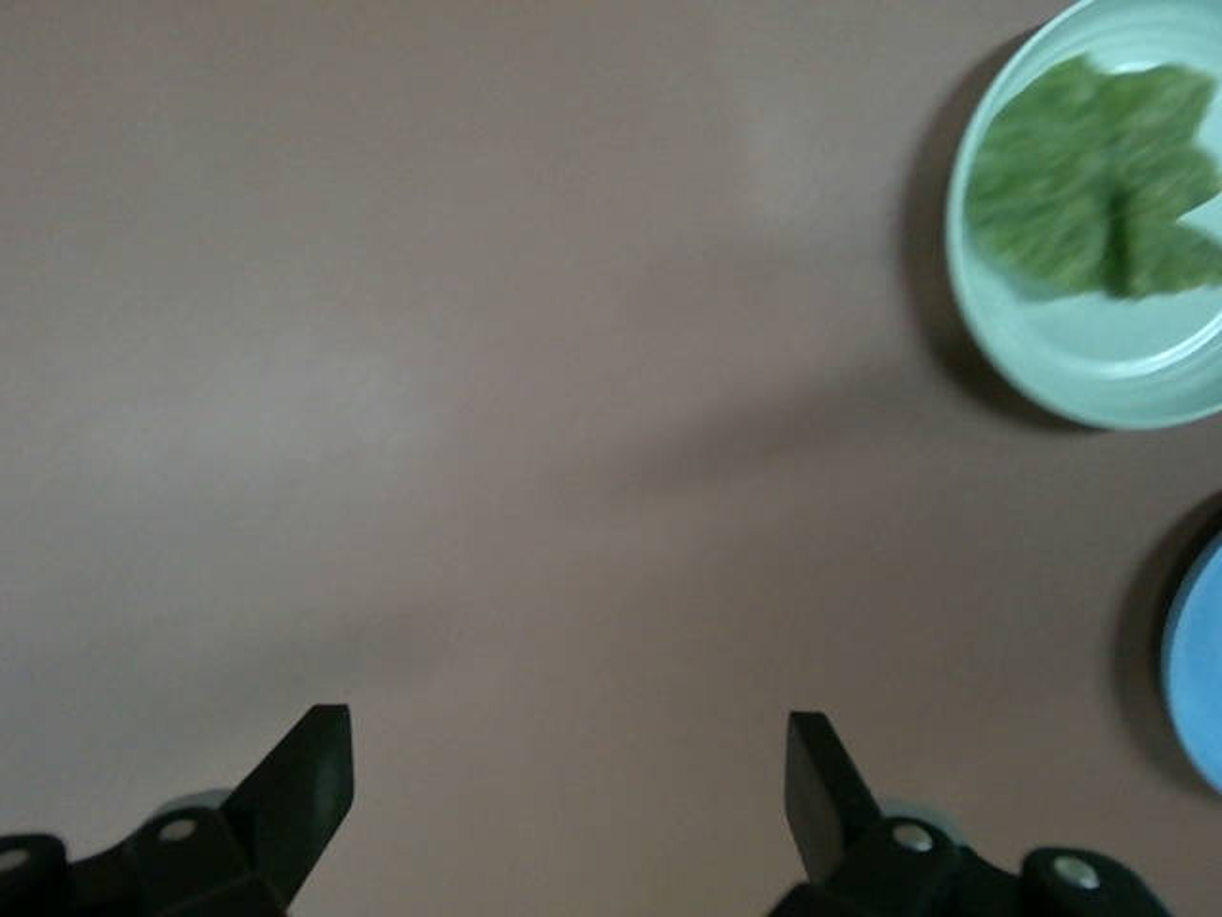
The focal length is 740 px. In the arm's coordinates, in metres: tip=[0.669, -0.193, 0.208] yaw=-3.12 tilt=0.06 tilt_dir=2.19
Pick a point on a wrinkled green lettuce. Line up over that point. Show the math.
Wrinkled green lettuce: at (1089, 172)
Where the gripper would land: (583, 534)
Gap right in the picture ≈ 0.233 m
Gap up in the picture ≈ 0.165 m
Picture right, in the arm's axes = (cos(yaw), sin(yaw)) = (cos(-3.12), sin(-3.12)) = (-1.000, -0.022)
Picture up, in the arm's axes = (-sin(yaw), cos(yaw)) = (0.022, -1.000)
Move = gap right × picture right + gap up × picture up = 0.233 × (-1.000, -0.022) + 0.165 × (0.022, -1.000) = (-0.229, -0.170) m
New position = tip + move = (0.669, -0.193) + (-0.229, -0.170) = (0.440, -0.363) m
Distance to move = √((-0.229)² + (-0.170)²) = 0.285 m
Lined up before the move (within 0.02 m)? 0.285 ≥ 0.02, so no
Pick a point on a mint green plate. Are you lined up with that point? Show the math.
Mint green plate: at (1127, 363)
Where the gripper would land: (583, 534)
Gap right in the picture ≈ 0.269 m
Gap up in the picture ≈ 0.079 m
Picture right, in the arm's axes = (cos(yaw), sin(yaw)) = (cos(-3.12), sin(-3.12)) = (-1.000, -0.022)
Picture up, in the arm's axes = (-sin(yaw), cos(yaw)) = (0.022, -1.000)
Move = gap right × picture right + gap up × picture up = 0.269 × (-1.000, -0.022) + 0.079 × (0.022, -1.000) = (-0.267, -0.085) m
New position = tip + move = (0.669, -0.193) + (-0.267, -0.085) = (0.402, -0.278) m
Distance to move = √((-0.267)² + (-0.085)²) = 0.280 m
Lined up (within 0.02 m)? 0.280 ≥ 0.02, so no
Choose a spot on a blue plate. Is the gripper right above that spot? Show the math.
Blue plate: at (1194, 625)
Where the gripper would land: (583, 534)
Gap right in the picture ≈ 0.312 m
Gap up in the picture ≈ -0.055 m
Picture right, in the arm's axes = (cos(yaw), sin(yaw)) = (cos(-3.12), sin(-3.12)) = (-1.000, -0.022)
Picture up, in the arm's axes = (-sin(yaw), cos(yaw)) = (0.022, -1.000)
Move = gap right × picture right + gap up × picture up = 0.312 × (-1.000, -0.022) + (-0.055) × (0.022, -1.000) = (-0.313, 0.048) m
New position = tip + move = (0.669, -0.193) + (-0.313, 0.048) = (0.356, -0.145) m
Distance to move = √((-0.313)² + 0.048²) = 0.317 m
Lined up (within 0.02 m)? 0.317 ≥ 0.02, so no
